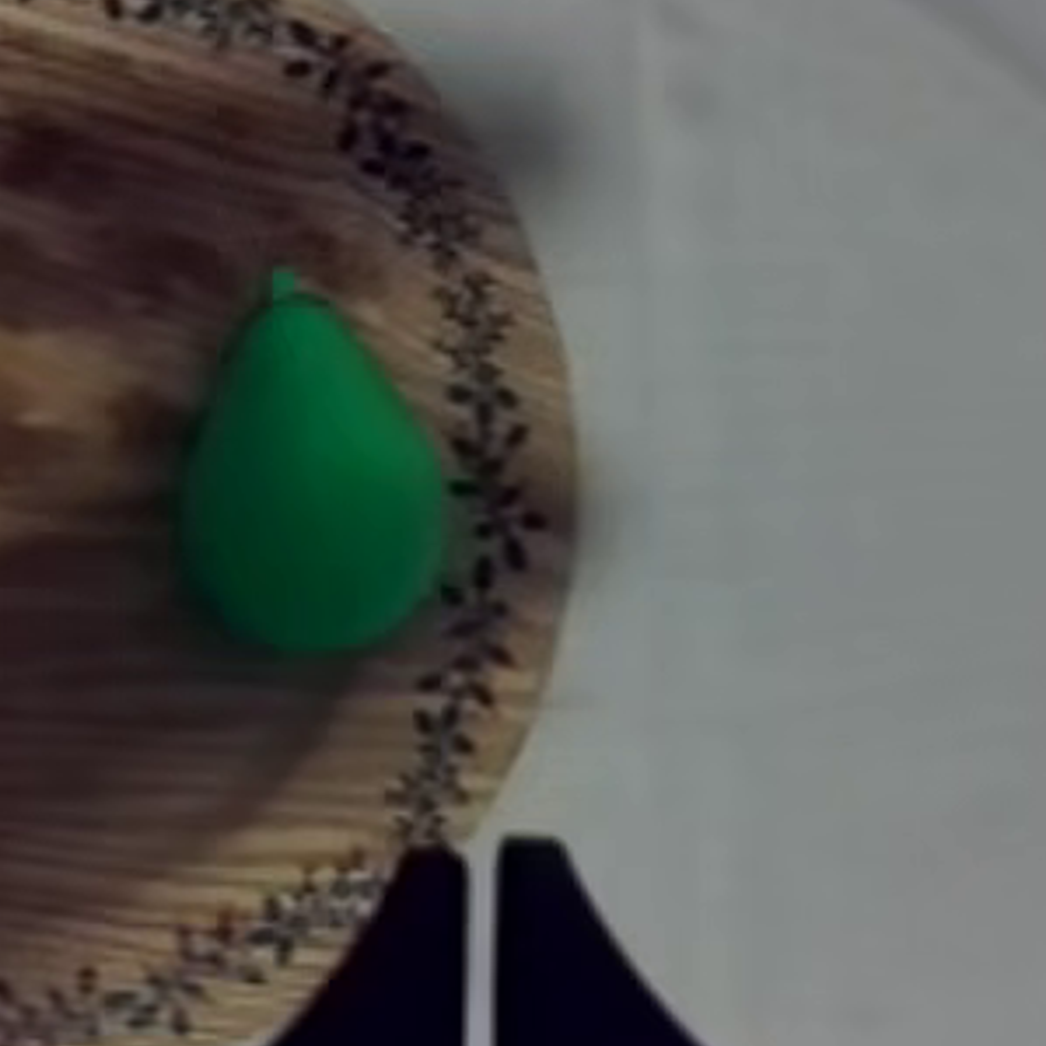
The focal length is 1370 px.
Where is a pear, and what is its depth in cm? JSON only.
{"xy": [313, 488], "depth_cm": 28.9}
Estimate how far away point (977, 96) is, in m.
0.402
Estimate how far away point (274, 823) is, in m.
0.333
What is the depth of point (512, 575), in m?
0.349
